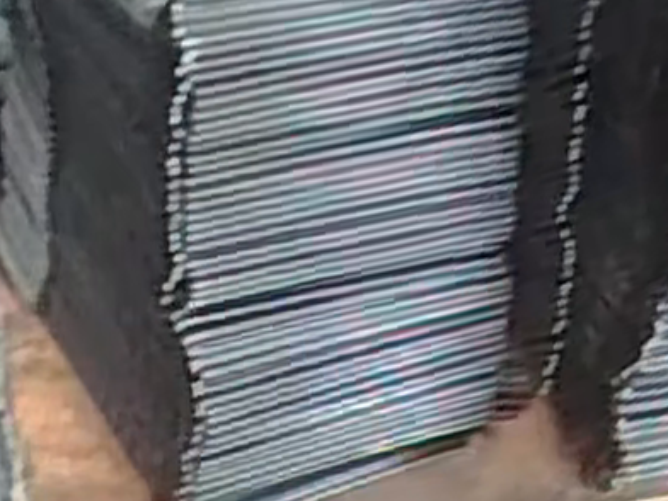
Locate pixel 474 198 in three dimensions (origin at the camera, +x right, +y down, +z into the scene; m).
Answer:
(0.073, -0.027, 0.701)

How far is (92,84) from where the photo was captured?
2.190 feet

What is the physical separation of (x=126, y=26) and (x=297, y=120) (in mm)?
89

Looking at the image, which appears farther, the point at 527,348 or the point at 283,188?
the point at 527,348

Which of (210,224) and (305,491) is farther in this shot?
(305,491)

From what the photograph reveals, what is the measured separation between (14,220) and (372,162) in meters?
0.273

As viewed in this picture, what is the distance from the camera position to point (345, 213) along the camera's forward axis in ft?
2.189

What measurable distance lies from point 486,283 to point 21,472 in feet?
0.903

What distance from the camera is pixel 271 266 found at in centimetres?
65.9

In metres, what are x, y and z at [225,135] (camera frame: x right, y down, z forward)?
(-0.048, -0.051, 0.609)

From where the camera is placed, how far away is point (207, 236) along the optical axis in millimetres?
622

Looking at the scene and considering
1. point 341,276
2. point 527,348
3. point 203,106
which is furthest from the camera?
point 527,348

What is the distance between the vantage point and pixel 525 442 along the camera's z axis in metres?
0.792

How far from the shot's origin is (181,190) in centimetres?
59.6

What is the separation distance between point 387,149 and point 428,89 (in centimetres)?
3.5

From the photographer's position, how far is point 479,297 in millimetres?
730

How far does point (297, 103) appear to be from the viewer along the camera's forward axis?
63.4 centimetres

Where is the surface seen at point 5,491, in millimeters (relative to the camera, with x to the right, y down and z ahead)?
(-178, 131, 742)

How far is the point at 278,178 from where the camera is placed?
0.631 metres

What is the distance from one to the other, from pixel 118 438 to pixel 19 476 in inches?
2.24

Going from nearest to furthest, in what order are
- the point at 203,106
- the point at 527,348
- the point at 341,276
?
the point at 203,106
the point at 341,276
the point at 527,348

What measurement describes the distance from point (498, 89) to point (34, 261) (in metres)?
0.320

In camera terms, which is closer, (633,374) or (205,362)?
(205,362)
